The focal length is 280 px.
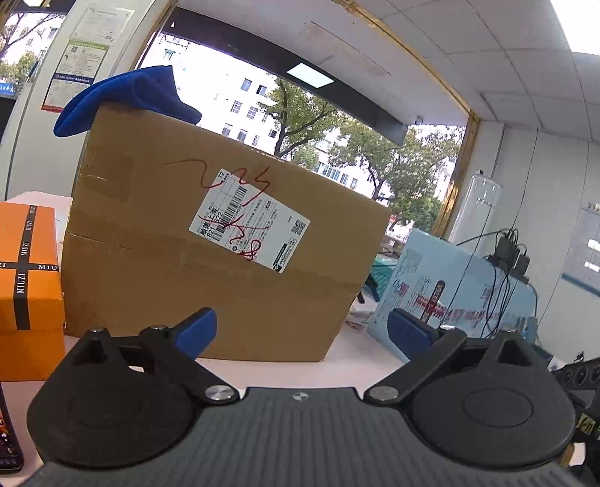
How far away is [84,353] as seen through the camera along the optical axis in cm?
6.9

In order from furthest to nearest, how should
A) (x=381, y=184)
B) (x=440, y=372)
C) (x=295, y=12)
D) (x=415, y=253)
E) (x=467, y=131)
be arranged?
(x=381, y=184) → (x=467, y=131) → (x=295, y=12) → (x=415, y=253) → (x=440, y=372)

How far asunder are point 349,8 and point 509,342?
8.934 ft

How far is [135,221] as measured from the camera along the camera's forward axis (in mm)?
259

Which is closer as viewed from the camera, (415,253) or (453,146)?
(415,253)

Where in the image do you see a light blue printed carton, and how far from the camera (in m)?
[450,296], 0.516 m

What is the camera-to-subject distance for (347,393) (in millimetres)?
61

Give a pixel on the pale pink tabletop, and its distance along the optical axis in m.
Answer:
[285, 369], 0.413 m

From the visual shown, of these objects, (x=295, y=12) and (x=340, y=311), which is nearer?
(x=340, y=311)

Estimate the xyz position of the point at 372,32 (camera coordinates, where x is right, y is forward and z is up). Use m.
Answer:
(0.707, 2.112, 2.074)

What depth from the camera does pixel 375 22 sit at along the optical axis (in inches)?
73.19

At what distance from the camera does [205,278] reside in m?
0.32

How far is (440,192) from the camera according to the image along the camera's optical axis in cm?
364.3

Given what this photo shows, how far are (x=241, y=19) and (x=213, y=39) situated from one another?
0.44m

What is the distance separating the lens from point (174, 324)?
31.9 centimetres

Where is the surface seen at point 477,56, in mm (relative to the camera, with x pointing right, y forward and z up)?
(1504, 1633, 1604)

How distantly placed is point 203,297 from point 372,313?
547 mm

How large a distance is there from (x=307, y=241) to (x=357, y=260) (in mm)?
96

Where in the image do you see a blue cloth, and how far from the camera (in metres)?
[124,99], 0.207 metres

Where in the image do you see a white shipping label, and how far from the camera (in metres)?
(251,221), 0.320 metres

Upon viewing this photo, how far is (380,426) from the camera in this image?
0.159ft
